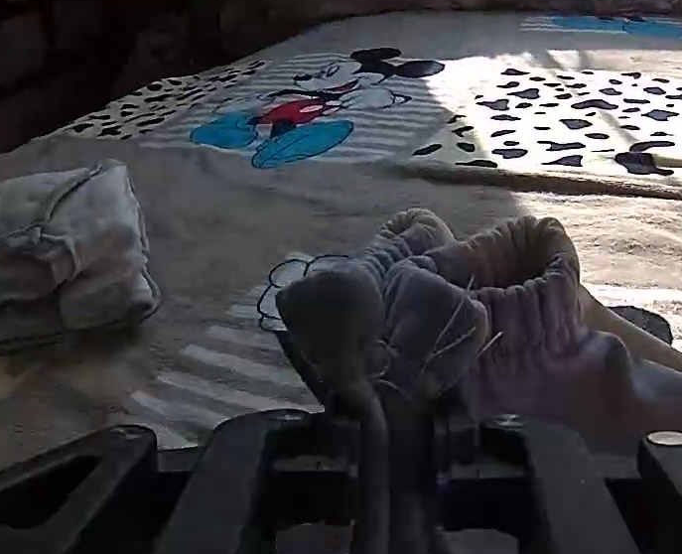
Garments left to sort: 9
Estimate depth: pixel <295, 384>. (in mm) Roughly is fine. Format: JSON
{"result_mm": 379}
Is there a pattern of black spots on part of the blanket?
Yes, part of the blanket has black spots.
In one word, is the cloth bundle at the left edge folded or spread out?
Folded
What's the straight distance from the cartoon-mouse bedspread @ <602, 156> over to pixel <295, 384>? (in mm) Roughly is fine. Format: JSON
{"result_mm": 340}
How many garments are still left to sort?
9 garments
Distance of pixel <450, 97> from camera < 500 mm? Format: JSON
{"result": false}
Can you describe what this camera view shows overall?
A dark gripper reaches in from the bottom edge over a pale blanket printed with a cartoon mouse, stripes and black spots. Its jaws are at a bunched-up greyish fabric item with gathered, elastic-looking edges, and another cloth bundle lies at the left. Bright light falls across the upper right, while the rest is in shadow.
